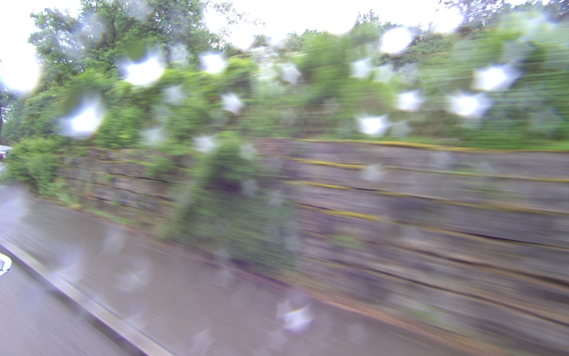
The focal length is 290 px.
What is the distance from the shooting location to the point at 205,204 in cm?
511

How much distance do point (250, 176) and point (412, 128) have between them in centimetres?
268

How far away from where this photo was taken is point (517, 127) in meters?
3.70

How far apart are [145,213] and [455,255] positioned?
616 cm

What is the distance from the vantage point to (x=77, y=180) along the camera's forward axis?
9.08 m

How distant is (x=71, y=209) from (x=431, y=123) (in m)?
9.30

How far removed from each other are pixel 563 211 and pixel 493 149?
111 cm

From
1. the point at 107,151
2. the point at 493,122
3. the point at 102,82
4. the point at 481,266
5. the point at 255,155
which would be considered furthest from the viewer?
the point at 102,82

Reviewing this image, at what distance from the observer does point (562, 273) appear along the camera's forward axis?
294cm

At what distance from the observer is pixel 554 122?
141 inches

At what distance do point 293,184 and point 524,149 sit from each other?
3.12 metres

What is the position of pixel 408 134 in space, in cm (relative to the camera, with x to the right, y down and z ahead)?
(192, -77, 456)

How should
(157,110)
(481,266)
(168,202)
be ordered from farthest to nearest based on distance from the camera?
(157,110)
(168,202)
(481,266)

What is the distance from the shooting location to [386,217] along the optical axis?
158 inches

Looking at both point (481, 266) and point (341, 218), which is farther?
point (341, 218)

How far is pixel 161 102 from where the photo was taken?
772 cm

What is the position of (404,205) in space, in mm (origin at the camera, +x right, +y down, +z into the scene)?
(1576, 248, 3884)

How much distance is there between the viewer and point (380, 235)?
12.9 feet

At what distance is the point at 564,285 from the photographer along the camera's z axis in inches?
118

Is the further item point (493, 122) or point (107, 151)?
point (107, 151)

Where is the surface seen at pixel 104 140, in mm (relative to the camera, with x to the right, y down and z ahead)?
(-5822, -1407, 9367)

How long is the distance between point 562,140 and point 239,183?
440cm
